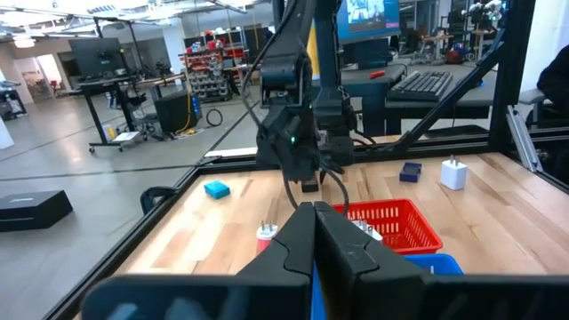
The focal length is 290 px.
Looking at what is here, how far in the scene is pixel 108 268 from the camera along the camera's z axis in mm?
434

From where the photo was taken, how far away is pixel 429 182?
22.25 inches

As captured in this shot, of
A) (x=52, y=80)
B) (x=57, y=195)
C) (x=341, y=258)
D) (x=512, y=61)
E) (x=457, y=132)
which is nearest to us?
(x=341, y=258)

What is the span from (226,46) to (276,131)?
15.114 ft

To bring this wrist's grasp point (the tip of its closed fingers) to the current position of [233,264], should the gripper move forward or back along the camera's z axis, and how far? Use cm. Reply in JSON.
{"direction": "forward", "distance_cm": 31.5}

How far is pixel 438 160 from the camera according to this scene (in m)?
0.649

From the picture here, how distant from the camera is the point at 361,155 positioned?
690 mm

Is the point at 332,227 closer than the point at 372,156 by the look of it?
Yes

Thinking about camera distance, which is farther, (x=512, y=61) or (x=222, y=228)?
(x=512, y=61)

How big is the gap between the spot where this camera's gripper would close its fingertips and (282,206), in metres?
0.452

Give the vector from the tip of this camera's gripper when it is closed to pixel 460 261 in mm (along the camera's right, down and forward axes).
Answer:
(217, 110, 262)

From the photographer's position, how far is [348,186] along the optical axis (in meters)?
0.599

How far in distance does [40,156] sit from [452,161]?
16.758 feet

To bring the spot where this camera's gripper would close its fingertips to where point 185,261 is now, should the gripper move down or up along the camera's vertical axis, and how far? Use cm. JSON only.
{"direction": "down", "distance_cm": 13.4}

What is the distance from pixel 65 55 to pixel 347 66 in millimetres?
5193

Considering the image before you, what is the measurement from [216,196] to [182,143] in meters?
3.339

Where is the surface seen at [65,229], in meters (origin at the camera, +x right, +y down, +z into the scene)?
(-1.696, 0.514, 2.178)

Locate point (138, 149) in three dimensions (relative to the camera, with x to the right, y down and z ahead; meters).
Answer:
(-1.936, -0.167, 3.727)

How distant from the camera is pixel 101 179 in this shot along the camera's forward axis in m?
2.985

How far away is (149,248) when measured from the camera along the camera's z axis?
48.5 centimetres

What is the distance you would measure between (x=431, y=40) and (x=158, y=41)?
13.489ft

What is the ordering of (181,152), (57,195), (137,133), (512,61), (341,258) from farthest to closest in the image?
1. (137,133)
2. (181,152)
3. (57,195)
4. (512,61)
5. (341,258)

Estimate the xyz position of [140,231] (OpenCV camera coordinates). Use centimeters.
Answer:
(-26.4, 12.4, 51.6)

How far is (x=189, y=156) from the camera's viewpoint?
327.6cm

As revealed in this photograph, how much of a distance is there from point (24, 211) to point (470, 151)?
297.4 centimetres

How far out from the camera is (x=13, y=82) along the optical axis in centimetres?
435.5

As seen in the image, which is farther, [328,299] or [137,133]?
[137,133]
